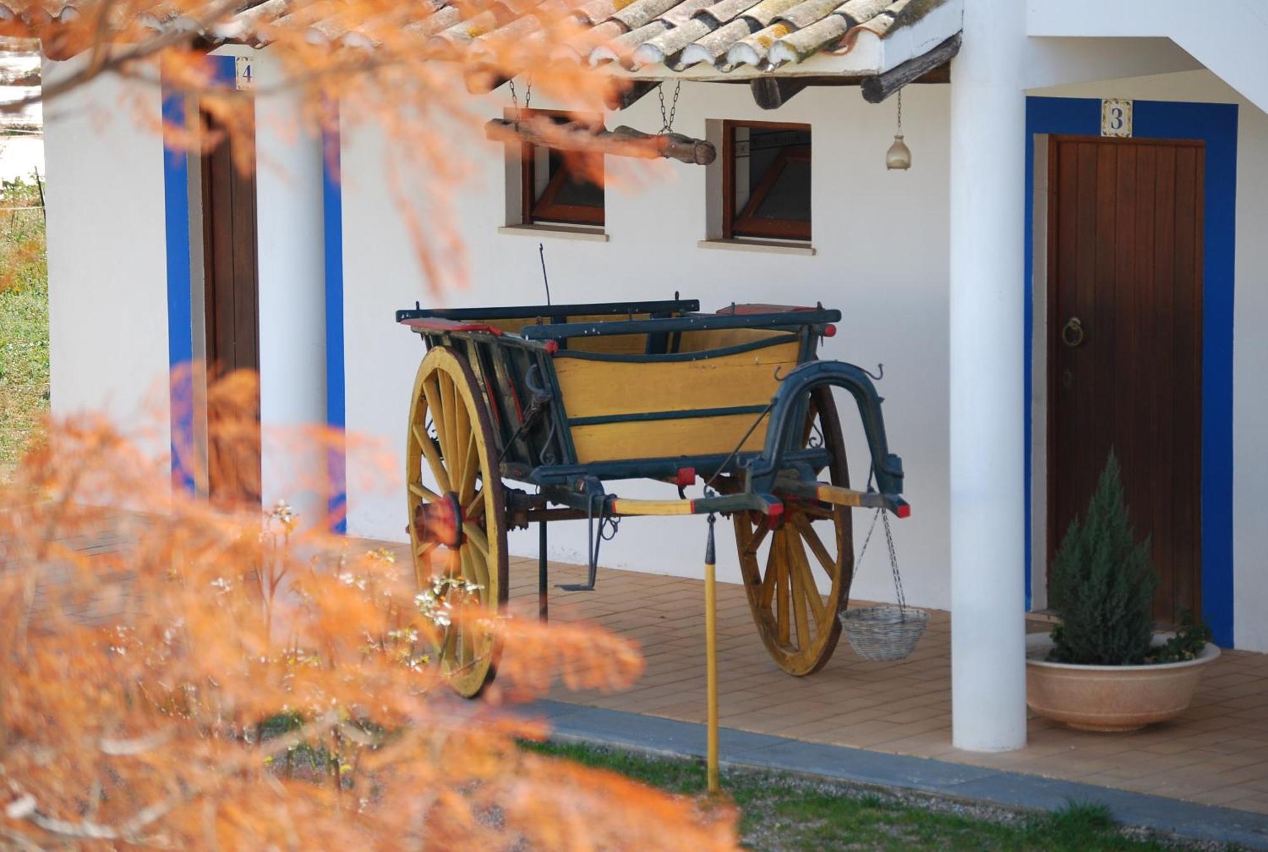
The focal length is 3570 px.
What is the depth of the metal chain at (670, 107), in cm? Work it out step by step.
Edges: (661, 83), (661, 133)
Real size ≈ 25.3 cm
Apparent size = 133 − 83 = 50 px
Distance from the camera = focal length × real size / apparent size = 3570 × 25.3 / 50 = 1806.4 cm
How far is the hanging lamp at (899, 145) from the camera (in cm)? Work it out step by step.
Edges: (899, 89), (899, 170)
Real size ≈ 34.7 cm
Apparent size = 170 − 89 = 81 px
Distance from the camera = focal length × real size / apparent size = 3570 × 34.7 / 81 = 1529.4 cm
